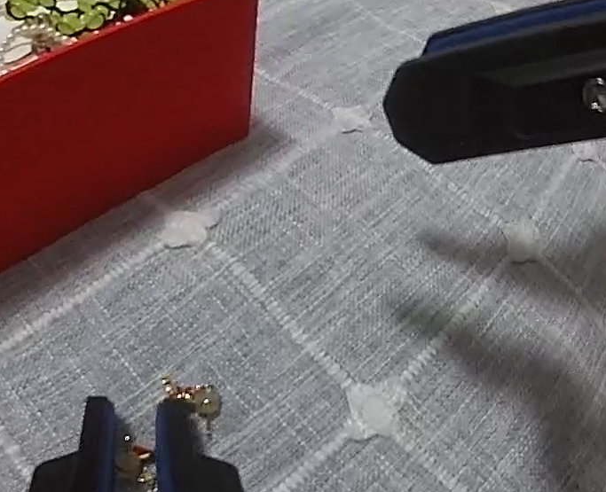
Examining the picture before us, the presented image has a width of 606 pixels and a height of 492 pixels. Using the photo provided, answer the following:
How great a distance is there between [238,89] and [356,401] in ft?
0.304

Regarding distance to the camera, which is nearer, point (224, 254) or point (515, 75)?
point (515, 75)

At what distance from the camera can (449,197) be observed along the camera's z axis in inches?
6.71

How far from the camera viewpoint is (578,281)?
159 millimetres

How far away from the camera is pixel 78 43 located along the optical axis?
0.345 ft

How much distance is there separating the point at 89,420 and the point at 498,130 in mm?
94

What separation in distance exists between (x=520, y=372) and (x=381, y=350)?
4.1 centimetres

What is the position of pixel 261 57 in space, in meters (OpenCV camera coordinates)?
(-0.013, -0.073, 0.204)

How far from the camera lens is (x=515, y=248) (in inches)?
6.37

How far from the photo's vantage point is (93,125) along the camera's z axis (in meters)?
0.123

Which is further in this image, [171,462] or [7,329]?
[7,329]

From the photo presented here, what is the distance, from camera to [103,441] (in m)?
0.094

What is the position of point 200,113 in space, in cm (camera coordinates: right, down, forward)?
(-2.8, -3.8, 15.1)

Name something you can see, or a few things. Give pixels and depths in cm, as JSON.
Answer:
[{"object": "red box", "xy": [13, 183], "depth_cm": 11.5}]

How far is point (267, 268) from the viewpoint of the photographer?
0.144 metres

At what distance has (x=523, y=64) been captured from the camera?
79mm

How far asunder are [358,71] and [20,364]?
0.160 m

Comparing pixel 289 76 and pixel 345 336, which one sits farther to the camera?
pixel 289 76
